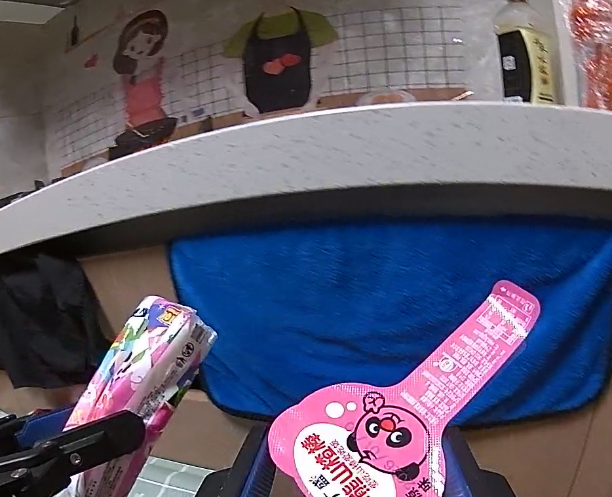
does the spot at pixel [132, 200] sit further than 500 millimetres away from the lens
no
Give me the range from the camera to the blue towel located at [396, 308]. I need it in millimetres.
It's 279 millimetres away.
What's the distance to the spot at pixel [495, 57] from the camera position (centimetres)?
I'd say 69.6 centimetres.
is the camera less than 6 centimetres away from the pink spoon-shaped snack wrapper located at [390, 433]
no
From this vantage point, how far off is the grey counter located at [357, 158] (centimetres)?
Roughly 25.4 centimetres.
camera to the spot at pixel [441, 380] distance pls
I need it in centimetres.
I'd say 11.4 centimetres.
